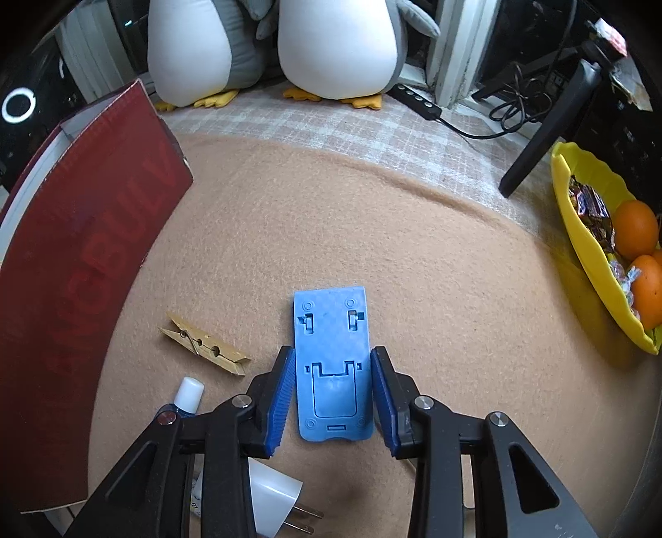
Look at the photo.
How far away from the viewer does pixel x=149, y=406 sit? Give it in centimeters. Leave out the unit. 11.6
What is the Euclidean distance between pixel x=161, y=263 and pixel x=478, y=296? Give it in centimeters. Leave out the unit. 21.0
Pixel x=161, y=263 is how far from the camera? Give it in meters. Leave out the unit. 0.148
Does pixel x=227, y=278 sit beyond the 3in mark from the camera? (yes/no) Yes
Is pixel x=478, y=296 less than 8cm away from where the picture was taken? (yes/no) No
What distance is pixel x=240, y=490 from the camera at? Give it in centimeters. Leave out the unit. 4.1
